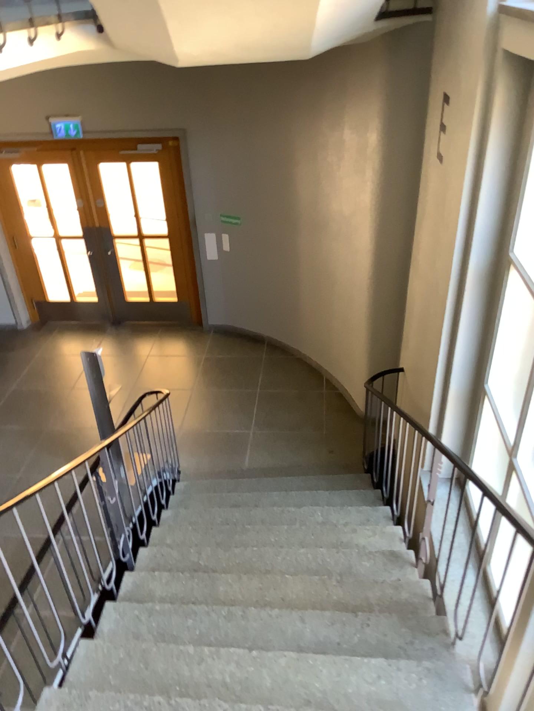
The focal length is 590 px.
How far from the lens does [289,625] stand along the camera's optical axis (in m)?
2.63

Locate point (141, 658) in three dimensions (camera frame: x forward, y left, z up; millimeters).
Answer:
(2434, 514, -1288)

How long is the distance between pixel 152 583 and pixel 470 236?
2.54m

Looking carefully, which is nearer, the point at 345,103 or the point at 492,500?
the point at 492,500

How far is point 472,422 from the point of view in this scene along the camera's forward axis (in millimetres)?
3680

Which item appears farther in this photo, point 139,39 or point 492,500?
point 139,39

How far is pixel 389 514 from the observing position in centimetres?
403

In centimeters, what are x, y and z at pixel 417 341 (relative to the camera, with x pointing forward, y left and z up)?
(406, -105, 4)

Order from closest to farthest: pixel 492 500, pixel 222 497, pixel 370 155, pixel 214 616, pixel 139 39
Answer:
pixel 492 500
pixel 214 616
pixel 139 39
pixel 222 497
pixel 370 155

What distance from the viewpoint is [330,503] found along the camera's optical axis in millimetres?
4238

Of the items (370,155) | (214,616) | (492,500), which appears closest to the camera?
(492,500)

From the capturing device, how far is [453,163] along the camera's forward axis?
134 inches

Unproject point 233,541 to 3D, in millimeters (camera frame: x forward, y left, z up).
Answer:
(3586, 197, -1185)

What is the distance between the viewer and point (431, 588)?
9.74 ft

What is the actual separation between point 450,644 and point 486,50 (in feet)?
8.69

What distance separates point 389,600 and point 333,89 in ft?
13.0

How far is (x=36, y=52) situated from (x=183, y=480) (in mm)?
3171

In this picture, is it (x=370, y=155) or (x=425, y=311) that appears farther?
(x=370, y=155)

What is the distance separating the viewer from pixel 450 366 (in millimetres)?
3746

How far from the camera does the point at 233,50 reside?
3416 millimetres

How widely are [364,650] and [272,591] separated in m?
0.62

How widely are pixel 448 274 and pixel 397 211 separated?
54.5 inches

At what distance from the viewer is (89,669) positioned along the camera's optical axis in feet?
7.67
